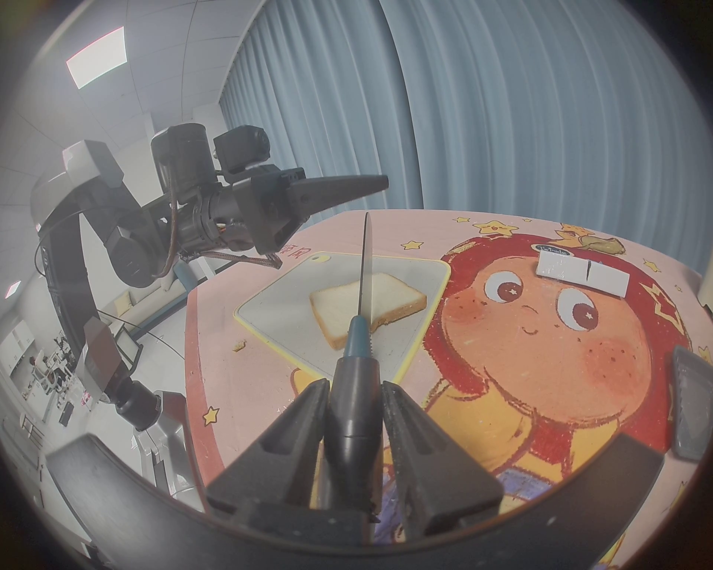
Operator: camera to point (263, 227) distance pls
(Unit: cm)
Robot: 10.9 centimetres.
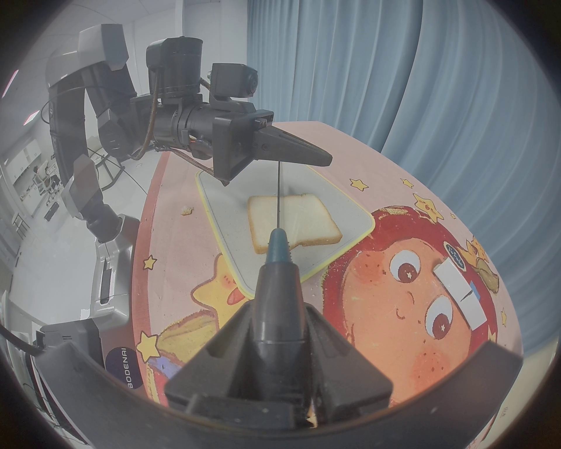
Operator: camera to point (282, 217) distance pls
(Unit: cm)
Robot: 17.9 centimetres.
